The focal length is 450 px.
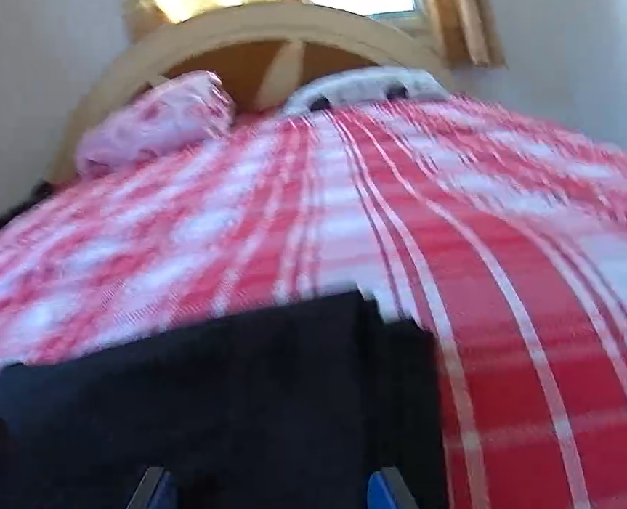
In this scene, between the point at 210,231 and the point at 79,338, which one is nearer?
the point at 79,338

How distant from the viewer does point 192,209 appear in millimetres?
651

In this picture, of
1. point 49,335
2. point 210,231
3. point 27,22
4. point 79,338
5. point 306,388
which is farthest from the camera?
point 27,22

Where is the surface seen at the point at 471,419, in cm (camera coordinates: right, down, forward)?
(6.8, 6.6, 17.0)

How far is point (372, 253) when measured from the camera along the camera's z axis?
299mm

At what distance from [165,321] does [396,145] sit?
63.3 centimetres

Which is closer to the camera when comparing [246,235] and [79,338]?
[79,338]

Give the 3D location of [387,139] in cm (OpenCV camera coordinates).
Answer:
(15.1, -23.8, 88.2)

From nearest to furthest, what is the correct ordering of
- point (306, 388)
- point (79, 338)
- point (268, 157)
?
point (306, 388) → point (79, 338) → point (268, 157)

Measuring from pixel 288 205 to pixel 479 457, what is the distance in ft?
1.389

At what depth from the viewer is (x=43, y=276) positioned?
53.2 cm

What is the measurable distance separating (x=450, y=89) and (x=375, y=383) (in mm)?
1900

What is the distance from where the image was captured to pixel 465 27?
166.8 centimetres

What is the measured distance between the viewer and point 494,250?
26.9 cm

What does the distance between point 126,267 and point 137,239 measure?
0.103 metres

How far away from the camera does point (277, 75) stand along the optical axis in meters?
1.836

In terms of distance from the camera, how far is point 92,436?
0.158 m

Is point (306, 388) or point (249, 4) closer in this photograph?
point (306, 388)

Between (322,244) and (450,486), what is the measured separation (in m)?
0.218

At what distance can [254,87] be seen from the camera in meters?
1.850

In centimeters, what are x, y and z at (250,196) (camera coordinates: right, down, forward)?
(-8.9, -8.5, 63.7)

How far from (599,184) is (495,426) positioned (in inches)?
15.75

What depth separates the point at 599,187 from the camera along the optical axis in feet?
1.362
